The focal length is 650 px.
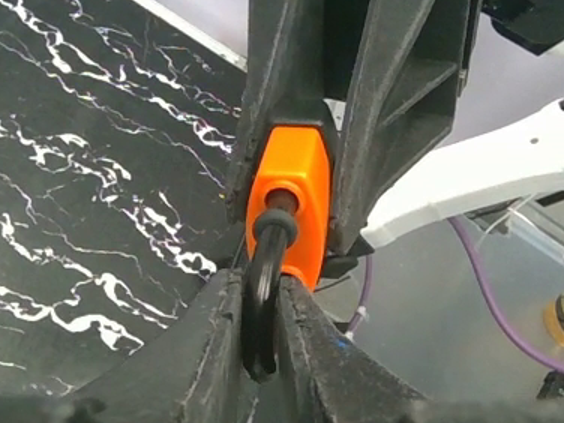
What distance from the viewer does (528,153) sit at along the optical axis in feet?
1.665

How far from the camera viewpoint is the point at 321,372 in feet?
0.286

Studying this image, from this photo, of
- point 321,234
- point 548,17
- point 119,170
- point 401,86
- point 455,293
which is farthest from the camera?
point 455,293

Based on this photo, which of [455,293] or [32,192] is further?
[455,293]

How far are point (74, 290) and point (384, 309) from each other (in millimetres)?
349

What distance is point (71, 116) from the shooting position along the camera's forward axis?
0.639 meters

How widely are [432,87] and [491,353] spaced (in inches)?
25.98

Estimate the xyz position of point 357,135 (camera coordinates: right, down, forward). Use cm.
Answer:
(2.1, -2.1, 18.2)

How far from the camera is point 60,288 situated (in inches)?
21.91

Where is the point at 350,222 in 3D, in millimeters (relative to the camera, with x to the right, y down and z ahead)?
(19, 3, 187)

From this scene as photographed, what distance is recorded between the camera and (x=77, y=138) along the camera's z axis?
63.0cm

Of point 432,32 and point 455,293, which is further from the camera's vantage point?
point 455,293

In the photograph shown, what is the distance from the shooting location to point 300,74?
0.202 metres

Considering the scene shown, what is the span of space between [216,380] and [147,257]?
53.6 centimetres

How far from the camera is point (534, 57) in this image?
0.756m

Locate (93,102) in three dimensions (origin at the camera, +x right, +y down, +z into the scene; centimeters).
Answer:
(-19.3, -11.1, 65.9)

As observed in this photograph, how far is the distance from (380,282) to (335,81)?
0.542 m

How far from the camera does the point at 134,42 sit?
2.378ft

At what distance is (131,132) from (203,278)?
169 millimetres

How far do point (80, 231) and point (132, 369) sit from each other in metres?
0.528

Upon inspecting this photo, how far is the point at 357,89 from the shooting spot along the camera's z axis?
18.1cm

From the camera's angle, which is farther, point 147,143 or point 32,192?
point 147,143

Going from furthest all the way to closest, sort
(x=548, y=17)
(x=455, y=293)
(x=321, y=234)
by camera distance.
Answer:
(x=455, y=293), (x=548, y=17), (x=321, y=234)
